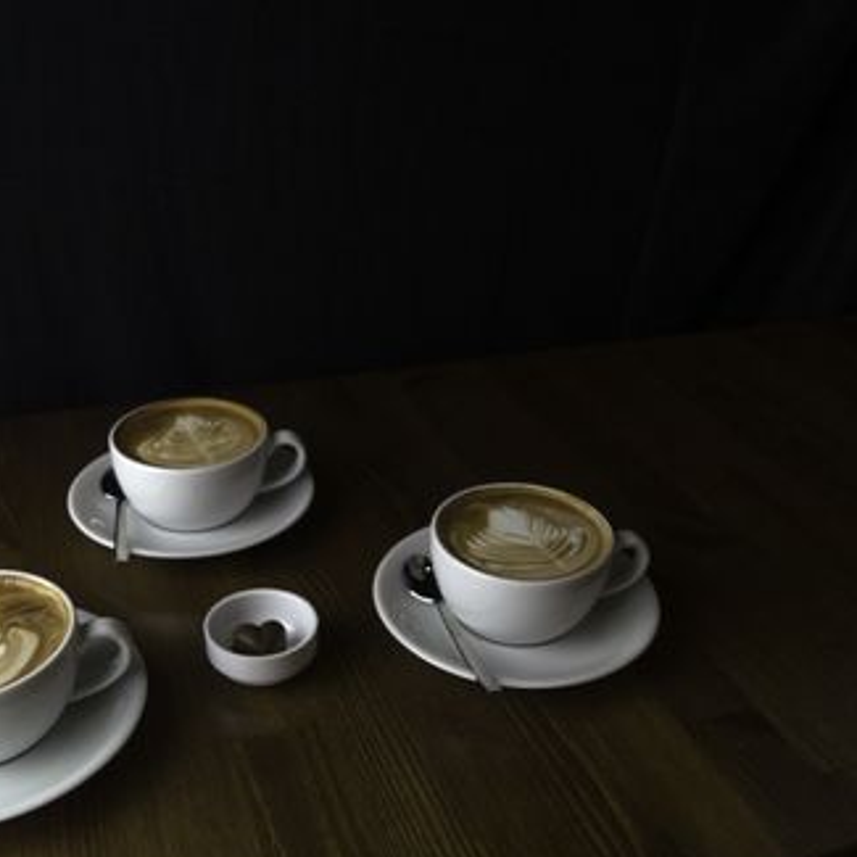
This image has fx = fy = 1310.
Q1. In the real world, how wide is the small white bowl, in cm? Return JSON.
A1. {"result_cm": 5.7}

